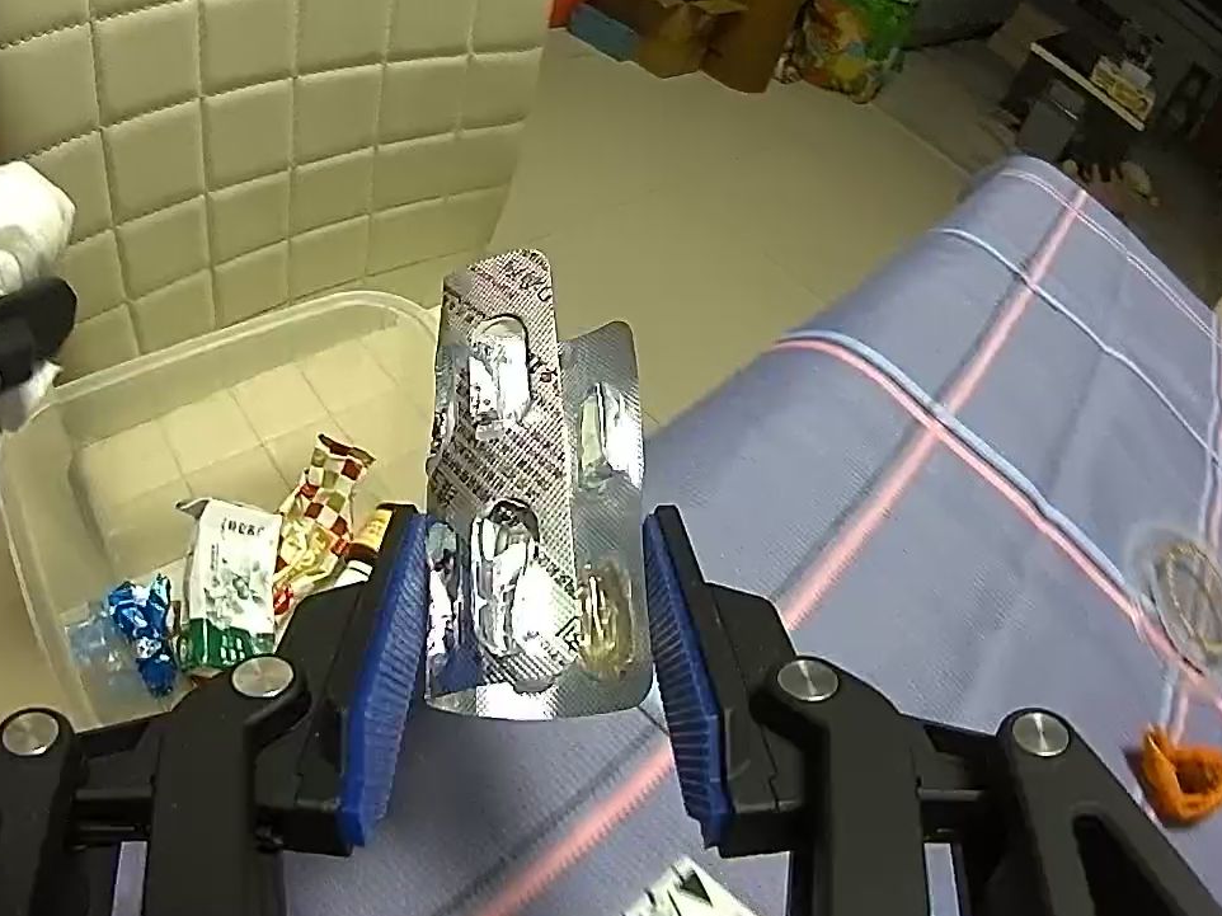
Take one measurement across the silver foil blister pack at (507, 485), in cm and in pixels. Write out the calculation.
Actual span: about 3.2 cm
Edges: (428, 485), (640, 485)
Span in the image = 640 - 428 = 212 px
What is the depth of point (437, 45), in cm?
49.3
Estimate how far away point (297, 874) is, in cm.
13.3
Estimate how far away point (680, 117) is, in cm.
203.9
